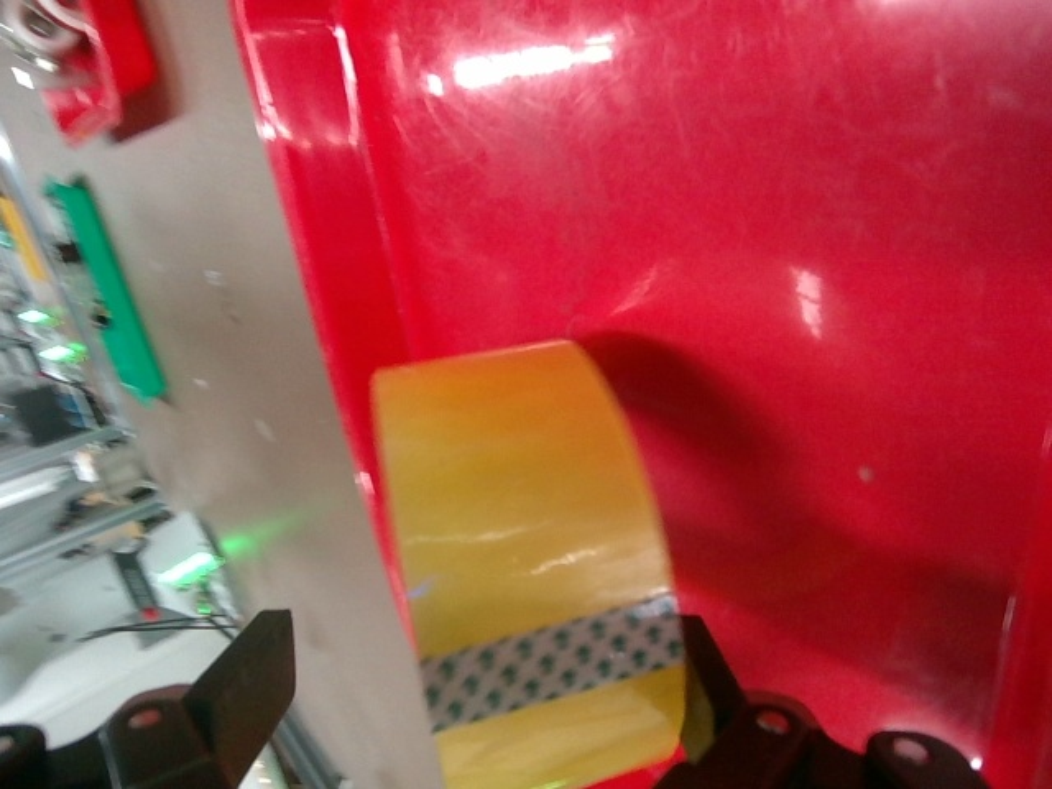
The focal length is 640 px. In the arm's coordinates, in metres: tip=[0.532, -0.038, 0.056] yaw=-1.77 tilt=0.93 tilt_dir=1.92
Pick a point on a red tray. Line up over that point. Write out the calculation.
Red tray: pixel (779, 206)
Spot straight below the gripper: (631, 525)
Error right in the picture ≈ 0.029 m
Error up in the picture ≈ 0.104 m
Picture right, in the arm's axes = (cos(yaw), sin(yaw)) = (cos(-1.77), sin(-1.77)) = (-0.198, -0.980)
Picture up, in the arm's axes = (-sin(yaw), cos(yaw)) = (0.980, -0.198)
Move = error right * picture right + error up * picture up = 0.029 * (-0.198, -0.980) + 0.104 * (0.980, -0.198) = (0.096, -0.049) m
Goal = tip + move = (0.532, -0.038) + (0.096, -0.049) = (0.628, -0.087) m
Distance to move = sqrt(0.096^2 + (-0.049)^2) = 0.108 m
Lined up before the move (within 0.02 m)? 0.108 >= 0.02, so no
